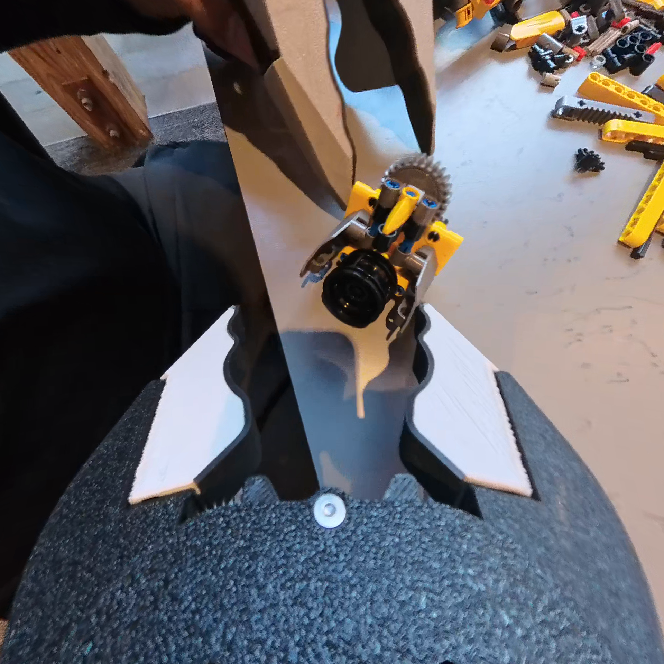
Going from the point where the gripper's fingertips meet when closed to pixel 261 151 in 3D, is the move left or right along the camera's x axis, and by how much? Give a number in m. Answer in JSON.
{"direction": "left", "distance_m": 0.043}

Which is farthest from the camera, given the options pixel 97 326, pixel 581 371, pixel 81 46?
pixel 81 46

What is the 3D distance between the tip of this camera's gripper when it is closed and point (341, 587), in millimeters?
122

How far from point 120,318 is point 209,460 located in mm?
160

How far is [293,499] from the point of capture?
222mm

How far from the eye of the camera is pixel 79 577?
46 mm

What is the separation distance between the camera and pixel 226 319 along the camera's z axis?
0.116 metres

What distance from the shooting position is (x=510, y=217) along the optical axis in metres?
0.161

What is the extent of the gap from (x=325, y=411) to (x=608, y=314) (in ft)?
0.518

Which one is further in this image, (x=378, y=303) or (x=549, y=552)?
(x=378, y=303)

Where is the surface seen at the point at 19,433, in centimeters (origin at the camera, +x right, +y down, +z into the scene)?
(-14.8, 4.8, 13.2)

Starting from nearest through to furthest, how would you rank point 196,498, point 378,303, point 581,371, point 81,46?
point 196,498 → point 378,303 → point 581,371 → point 81,46

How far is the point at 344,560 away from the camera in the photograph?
0.149ft

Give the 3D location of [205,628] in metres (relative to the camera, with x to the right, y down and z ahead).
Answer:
(-0.018, 0.041, 0.039)

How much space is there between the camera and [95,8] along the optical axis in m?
0.174

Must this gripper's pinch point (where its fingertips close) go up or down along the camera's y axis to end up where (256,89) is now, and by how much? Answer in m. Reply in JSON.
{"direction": "up", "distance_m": 0.146}

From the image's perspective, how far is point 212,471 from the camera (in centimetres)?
6.2

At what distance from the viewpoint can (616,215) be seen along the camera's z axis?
0.160 m

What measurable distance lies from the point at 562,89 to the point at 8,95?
176.6cm

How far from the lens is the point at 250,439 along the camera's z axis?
71 mm

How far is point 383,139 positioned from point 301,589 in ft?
0.688

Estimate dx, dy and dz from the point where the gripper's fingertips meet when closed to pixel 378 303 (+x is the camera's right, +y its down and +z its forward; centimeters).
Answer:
(2.0, 0.2, -3.6)

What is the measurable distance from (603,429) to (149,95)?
59.42 inches

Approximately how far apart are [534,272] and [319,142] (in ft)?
0.432

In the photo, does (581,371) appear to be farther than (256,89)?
No

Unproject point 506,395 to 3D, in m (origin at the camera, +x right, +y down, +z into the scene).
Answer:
(0.051, 0.019, 0.082)

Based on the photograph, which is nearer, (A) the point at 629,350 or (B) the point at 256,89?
(A) the point at 629,350
